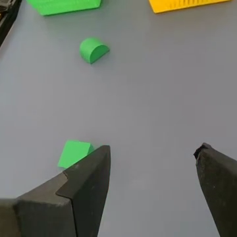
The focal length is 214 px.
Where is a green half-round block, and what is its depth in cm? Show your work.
Pixel: (93, 49)
Edges: (81, 57), (101, 42)
Span in the image = √((101 − 81)² + (57 − 42)²) = 25 px
True span ≈ 3.8 cm
Depth = focal length × true span ÷ span in the image = 214 × 3.8 ÷ 25 = 32.5 cm
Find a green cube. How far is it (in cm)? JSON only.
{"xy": [74, 154], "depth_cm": 21.9}
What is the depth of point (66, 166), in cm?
21.6
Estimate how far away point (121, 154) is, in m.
0.241
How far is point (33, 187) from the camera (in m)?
0.245
